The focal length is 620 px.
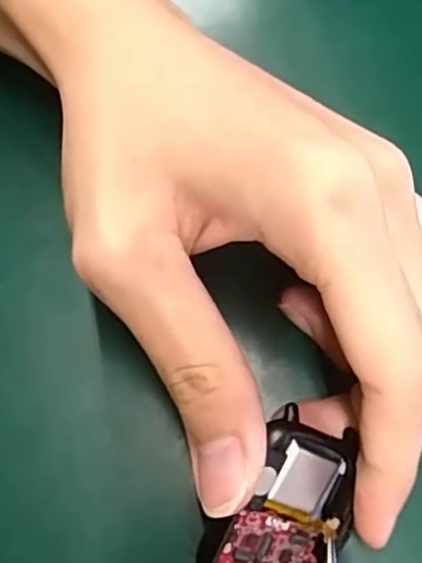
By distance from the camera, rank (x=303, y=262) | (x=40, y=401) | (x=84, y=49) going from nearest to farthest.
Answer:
(x=303, y=262)
(x=84, y=49)
(x=40, y=401)

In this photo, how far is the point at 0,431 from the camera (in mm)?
191

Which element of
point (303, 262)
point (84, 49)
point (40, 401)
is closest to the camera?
point (303, 262)

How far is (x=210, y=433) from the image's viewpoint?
15.0 centimetres

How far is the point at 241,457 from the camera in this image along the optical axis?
146 mm

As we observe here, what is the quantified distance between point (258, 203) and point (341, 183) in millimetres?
19

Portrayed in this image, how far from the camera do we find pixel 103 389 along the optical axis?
19.3 cm

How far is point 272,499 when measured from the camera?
6.35 inches

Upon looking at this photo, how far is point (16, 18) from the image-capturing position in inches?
6.99

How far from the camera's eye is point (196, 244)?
160 millimetres

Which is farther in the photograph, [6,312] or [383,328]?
[6,312]

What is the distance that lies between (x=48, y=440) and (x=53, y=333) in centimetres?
3.1

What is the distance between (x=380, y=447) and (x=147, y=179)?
0.278 feet

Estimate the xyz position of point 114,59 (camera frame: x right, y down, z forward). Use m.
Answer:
(-0.027, -0.062, 0.169)

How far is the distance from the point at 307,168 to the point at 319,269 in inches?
0.90

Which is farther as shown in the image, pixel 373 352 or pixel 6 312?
pixel 6 312

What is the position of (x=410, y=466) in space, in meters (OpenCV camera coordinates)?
(0.048, 0.044, 0.154)

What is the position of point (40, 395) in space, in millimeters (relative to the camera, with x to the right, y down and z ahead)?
(-51, 33, 193)

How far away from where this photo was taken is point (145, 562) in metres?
0.18

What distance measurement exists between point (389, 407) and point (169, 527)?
3.07 inches

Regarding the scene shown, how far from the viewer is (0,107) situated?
217mm
